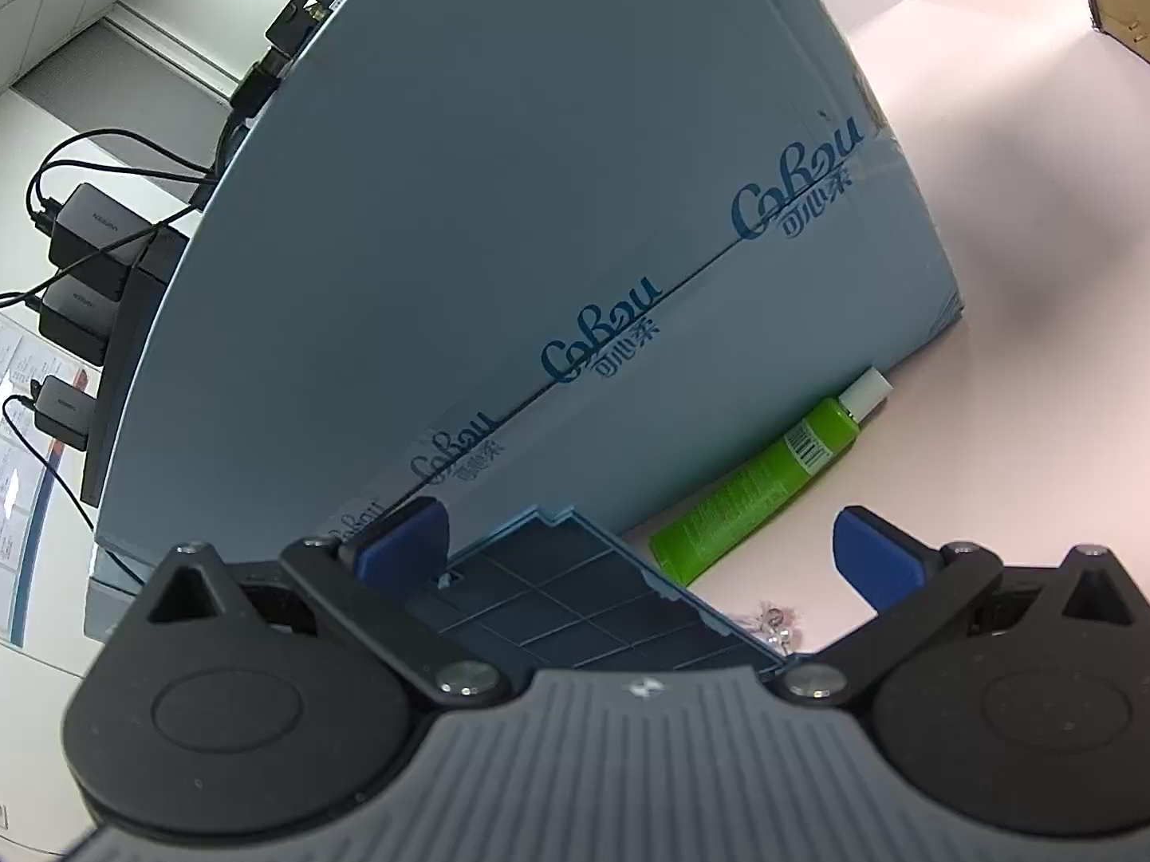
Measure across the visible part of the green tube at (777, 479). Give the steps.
Real size ≈ 3.4 cm
Endpoints: (757, 454), (792, 498)
Apparent size = √((792 - 757)² + (498 - 454)²) = 56 px
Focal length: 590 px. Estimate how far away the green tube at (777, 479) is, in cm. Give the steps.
Distance = focal length · real size / apparent size = 590 · 3.4 / 56 = 35.8 cm
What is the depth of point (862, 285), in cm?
27.8
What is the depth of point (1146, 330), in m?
0.239
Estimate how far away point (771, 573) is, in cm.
33.3
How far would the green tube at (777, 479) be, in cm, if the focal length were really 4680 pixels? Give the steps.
Distance = focal length · real size / apparent size = 4680 · 3.4 / 56 = 284.1 cm
